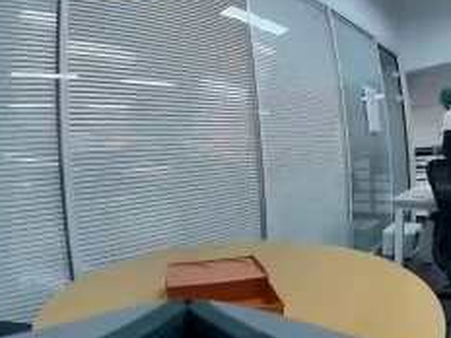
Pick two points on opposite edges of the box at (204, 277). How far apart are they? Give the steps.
Actual span ≈ 24.8 cm
Edge pixels: (168, 273), (270, 286)
Span in pixels = √((270 − 168)² + (286 − 273)²) = 103 px
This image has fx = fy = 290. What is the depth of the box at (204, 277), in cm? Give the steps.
Depth = focal length × actual span ÷ span in pixels = 290 × 24.8 ÷ 103 = 69.8 cm
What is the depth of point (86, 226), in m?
1.133
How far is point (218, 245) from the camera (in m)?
1.167
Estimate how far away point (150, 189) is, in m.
1.308
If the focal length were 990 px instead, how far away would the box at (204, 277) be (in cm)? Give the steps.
Depth = focal length × actual span ÷ span in pixels = 990 × 24.8 ÷ 103 = 238.4 cm
